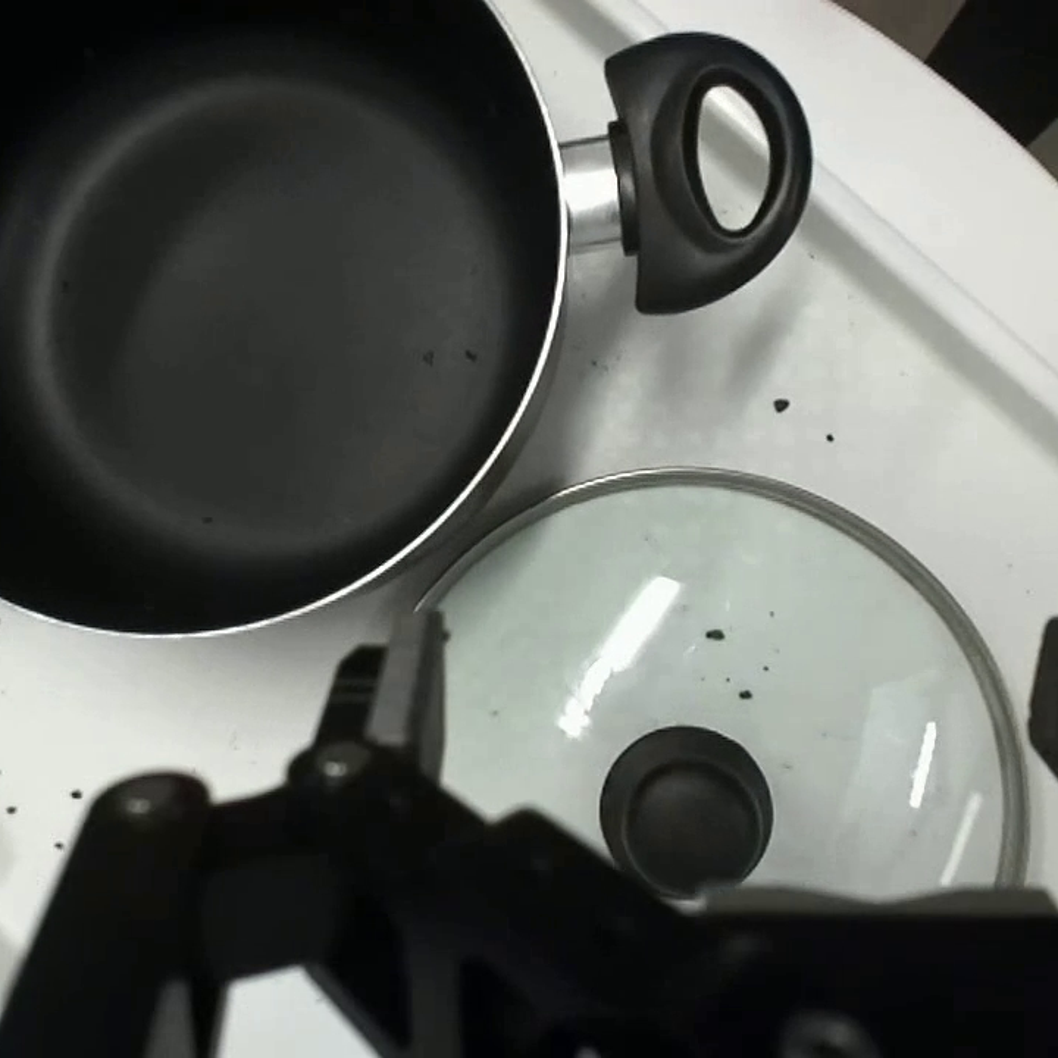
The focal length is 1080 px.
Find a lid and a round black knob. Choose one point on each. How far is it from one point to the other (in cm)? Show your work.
Lid: pixel (729, 700), depth ~ 41.6 cm
Round black knob: pixel (684, 788), depth ~ 36.5 cm
Gap across the image ~ 3.3 cm
Depth gap = 41.6 - 36.5 = 5.1 cm
Straight-line distance = sqrt(gap across the image**2 + depth gap**2) = sqrt(3.3**2 + 5.1**2) = 6.1 cm
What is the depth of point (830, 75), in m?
0.42
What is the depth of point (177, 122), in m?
0.43
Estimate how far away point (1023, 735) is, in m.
0.41
